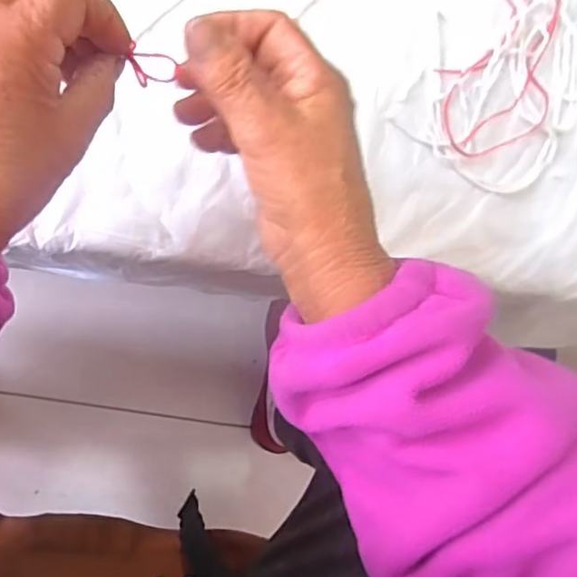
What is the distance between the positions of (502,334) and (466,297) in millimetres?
268

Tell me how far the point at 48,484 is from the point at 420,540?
0.59m

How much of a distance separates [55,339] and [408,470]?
0.57m

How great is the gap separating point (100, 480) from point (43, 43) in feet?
2.12

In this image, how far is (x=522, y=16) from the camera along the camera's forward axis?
1.464ft

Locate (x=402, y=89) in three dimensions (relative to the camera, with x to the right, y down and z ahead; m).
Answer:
(0.068, -0.130, 0.426)

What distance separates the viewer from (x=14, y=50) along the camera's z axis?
7.97 inches

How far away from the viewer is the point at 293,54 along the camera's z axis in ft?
0.90

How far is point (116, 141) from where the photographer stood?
366 mm

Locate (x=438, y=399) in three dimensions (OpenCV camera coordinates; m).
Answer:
(0.057, 0.047, 0.259)

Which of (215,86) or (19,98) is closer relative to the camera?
(19,98)

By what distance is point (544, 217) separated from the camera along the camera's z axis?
450 millimetres

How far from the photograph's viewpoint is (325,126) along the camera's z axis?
26.2cm

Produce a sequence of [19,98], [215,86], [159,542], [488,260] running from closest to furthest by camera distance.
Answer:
[19,98] → [215,86] → [488,260] → [159,542]

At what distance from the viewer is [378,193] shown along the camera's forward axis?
41.9cm

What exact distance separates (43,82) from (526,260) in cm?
34.2

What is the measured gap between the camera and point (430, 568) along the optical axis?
0.28 meters

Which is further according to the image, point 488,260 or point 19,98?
point 488,260

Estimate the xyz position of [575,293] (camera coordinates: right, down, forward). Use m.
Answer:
(0.186, 0.007, 0.457)

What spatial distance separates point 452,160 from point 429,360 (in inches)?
8.35

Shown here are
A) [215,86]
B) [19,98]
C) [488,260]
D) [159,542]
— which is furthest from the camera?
[159,542]

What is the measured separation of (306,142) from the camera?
0.26 metres
